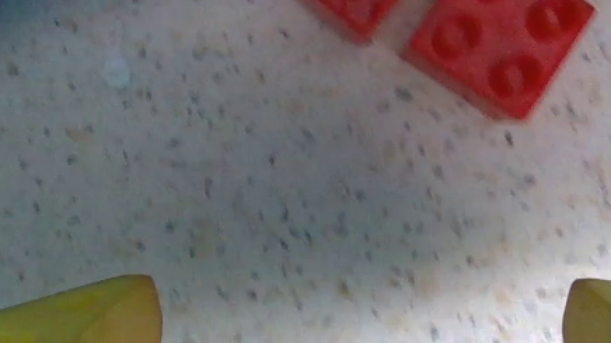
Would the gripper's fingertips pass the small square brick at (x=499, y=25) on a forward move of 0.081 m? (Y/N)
Y
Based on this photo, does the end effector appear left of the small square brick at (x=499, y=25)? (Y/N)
Y
